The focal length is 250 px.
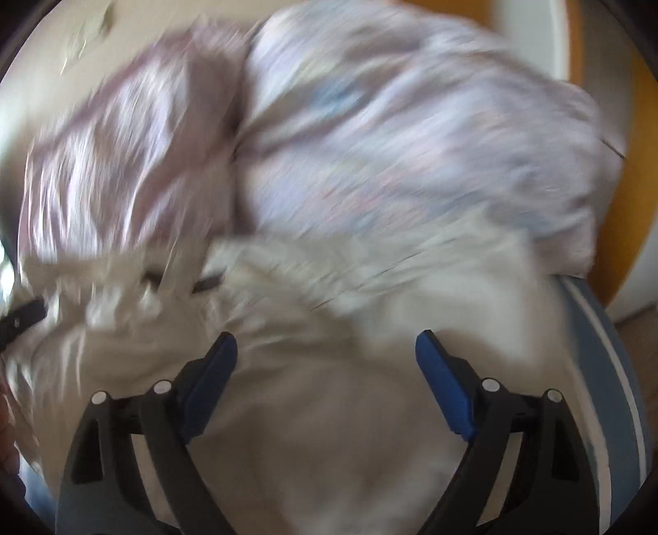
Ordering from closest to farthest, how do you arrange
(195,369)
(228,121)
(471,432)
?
(471,432), (195,369), (228,121)

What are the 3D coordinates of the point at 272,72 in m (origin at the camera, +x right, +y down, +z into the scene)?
(-0.057, -0.199, 0.195)

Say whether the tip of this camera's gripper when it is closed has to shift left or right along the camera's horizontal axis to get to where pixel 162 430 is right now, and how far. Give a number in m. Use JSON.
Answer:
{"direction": "left", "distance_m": 0.045}

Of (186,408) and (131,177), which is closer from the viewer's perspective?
(186,408)

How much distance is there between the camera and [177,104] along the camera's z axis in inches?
7.17

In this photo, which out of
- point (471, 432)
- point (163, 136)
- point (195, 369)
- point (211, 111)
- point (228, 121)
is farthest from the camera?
point (228, 121)

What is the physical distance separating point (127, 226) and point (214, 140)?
13.4 centimetres

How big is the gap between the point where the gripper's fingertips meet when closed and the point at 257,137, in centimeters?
22.5

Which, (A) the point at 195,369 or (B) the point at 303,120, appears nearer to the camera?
(A) the point at 195,369

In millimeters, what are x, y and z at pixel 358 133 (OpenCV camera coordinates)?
(27, -120, 201)

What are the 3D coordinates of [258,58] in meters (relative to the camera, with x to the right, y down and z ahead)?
(-0.075, -0.227, 0.195)

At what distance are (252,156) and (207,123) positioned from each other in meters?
0.07

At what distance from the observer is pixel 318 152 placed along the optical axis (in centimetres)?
21.9

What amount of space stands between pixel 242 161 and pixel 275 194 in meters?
0.06

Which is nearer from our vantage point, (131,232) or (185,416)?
(185,416)

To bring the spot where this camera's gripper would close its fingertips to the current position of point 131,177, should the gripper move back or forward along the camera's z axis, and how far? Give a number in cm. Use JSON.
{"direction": "forward", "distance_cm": 6.6}

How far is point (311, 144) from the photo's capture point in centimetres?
22.2

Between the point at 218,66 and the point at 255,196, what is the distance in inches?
6.54

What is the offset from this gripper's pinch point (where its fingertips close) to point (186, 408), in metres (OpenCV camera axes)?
(-0.044, 0.006, -0.070)

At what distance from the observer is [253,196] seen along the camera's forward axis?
0.24 m

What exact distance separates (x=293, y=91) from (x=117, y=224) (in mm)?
237

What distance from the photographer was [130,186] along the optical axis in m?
0.20

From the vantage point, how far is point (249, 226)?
25.5 centimetres

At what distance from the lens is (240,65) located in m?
0.21

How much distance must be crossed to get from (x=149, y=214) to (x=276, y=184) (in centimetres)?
13.7

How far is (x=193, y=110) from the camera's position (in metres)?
0.19

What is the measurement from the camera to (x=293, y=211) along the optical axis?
0.24 meters
